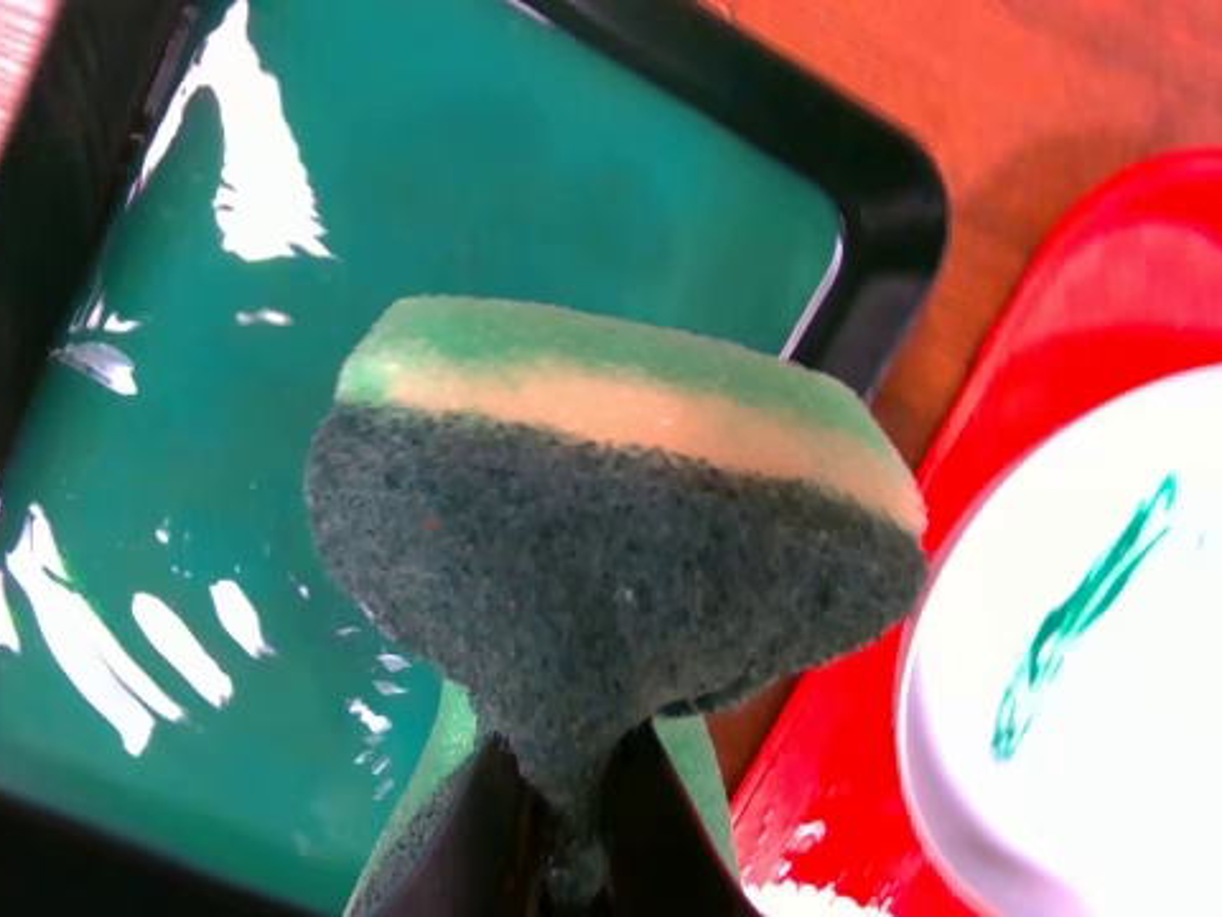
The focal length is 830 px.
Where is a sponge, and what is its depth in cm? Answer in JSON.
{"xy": [617, 513], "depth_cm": 7.1}
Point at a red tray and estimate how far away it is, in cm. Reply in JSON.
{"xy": [1205, 266], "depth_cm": 23.1}
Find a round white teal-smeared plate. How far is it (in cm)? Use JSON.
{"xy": [1144, 691], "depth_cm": 25.6}
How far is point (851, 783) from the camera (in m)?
0.26
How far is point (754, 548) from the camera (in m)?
0.07
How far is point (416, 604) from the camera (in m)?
0.07
